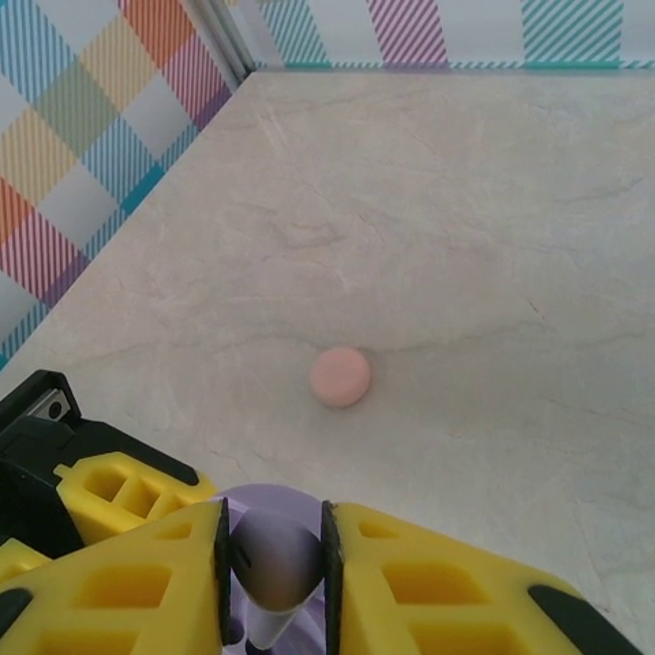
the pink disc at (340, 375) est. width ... 5.0 centimeters
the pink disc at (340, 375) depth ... 41.7 centimeters
